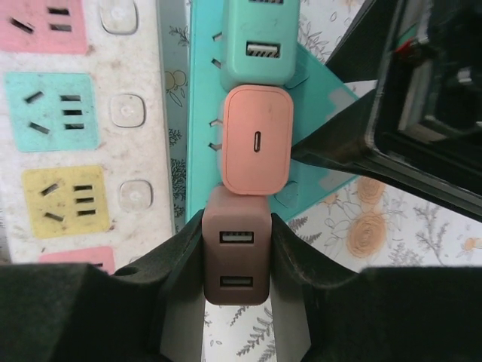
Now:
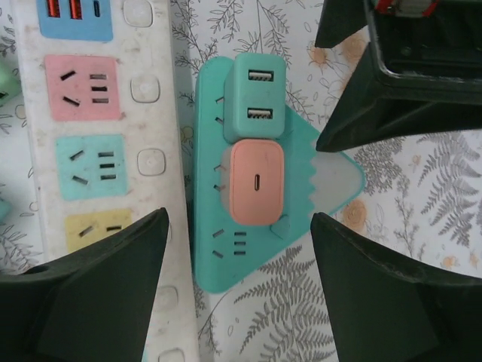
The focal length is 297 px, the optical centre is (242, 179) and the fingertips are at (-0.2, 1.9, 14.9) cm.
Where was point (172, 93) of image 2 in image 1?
[153, 22]
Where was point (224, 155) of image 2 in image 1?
[219, 106]
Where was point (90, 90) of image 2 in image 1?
[47, 13]
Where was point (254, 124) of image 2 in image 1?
[255, 64]
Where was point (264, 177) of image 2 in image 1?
[266, 135]
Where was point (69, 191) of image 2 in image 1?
[26, 141]
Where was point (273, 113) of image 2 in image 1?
[280, 50]
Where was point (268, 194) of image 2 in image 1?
[271, 156]
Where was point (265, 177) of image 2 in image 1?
[267, 135]
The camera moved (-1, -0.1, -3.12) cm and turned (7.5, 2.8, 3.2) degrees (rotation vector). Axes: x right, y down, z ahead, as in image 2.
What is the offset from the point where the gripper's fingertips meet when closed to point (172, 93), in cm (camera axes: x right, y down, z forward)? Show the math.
Same point in image 1: (153, 22)
Lens distortion: small
Corrected for the turn = (153, 22) rotated by (-7.5, -2.8, -3.2) degrees = (135, 72)
Parallax in x = 135 - 172 = -37 px
Pixels from centre = 135 - 242 = -107 px
Depth = (focal length * move right - pixels from centre * move ahead) / parallax = (297 * (-1) - (-107) * (-3.12)) / (-37) = (-297 - 333.84) / (-37) = -630.84 / (-37) = 17.0 cm
Right of the camera = (x - centre x) * depth / focal length = (172 - 242) * 17.0 / 297 = -4.0 cm
Down from the camera = (y - centre y) * depth / focal length = (93 - 179) * 17.0 / 297 = -4.9 cm
From the fingertips = (right, down, depth) - fingertips = (-4.0, -4.9, 17.0) - (-0.2, 1.9, 14.9) = (-3.8, -6.8, 2.1) cm
Would the fingertips close on that exact spot? no
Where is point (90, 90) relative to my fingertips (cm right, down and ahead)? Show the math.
Same point in image 1: (47, 13)
Lens distortion: small
Corrected for the turn = (47, 13) rotated by (-7.5, -2.8, -3.2) degrees = (30, 67)
Parallax in x = 30 - 90 = -60 px
Pixels from centre = 30 - 242 = -212 px
Depth = (focal length * move right - pixels from centre * move ahead) / parallax = (297 * (-1) - (-212) * (-3.12)) / (-60) = (-297 - 661.44) / (-60) = -958.44 / (-60) = 16.0 cm
Right of the camera = (x - centre x) * depth / focal length = (90 - 242) * 16.0 / 297 = -8.2 cm
Down from the camera = (y - centre y) * depth / focal length = (90 - 179) * 16.0 / 297 = -4.8 cm
From the fingertips = (right, down, depth) - fingertips = (-8.2, -4.8, 16.0) - (-0.2, 1.9, 14.9) = (-8.0, -6.7, 1.1) cm
Would the fingertips close on that exact spot? no
